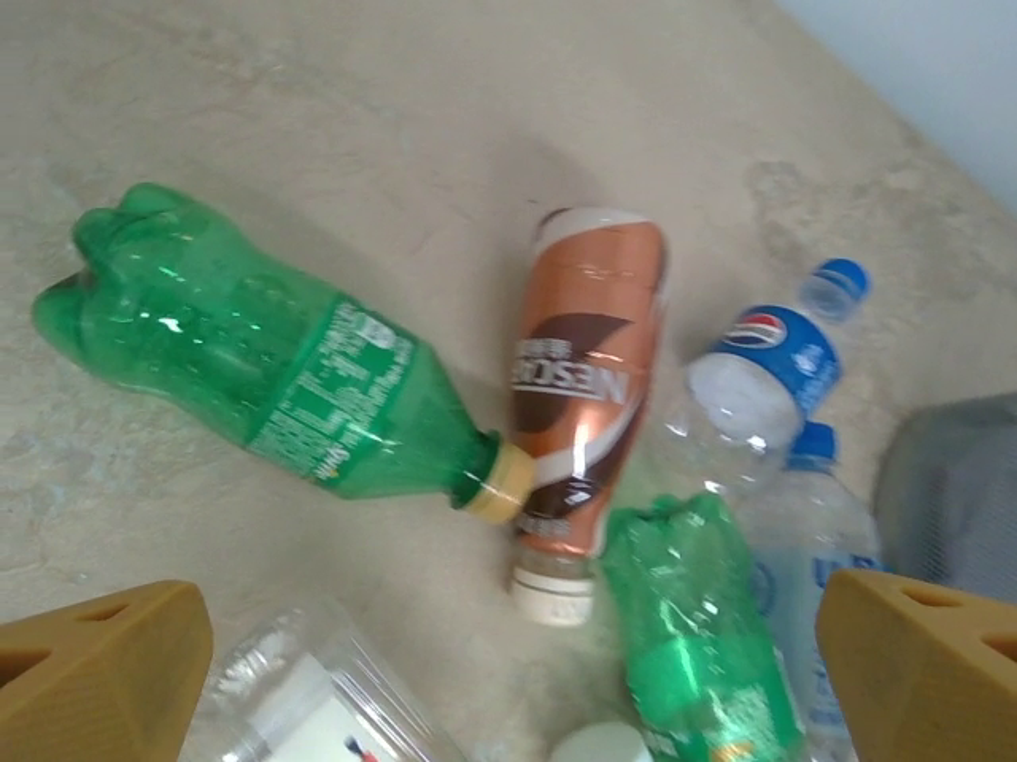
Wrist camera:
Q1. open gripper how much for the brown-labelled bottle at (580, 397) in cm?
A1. 5.0

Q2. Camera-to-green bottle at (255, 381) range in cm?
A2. 17.7

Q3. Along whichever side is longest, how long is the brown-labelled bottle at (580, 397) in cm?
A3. 15.9

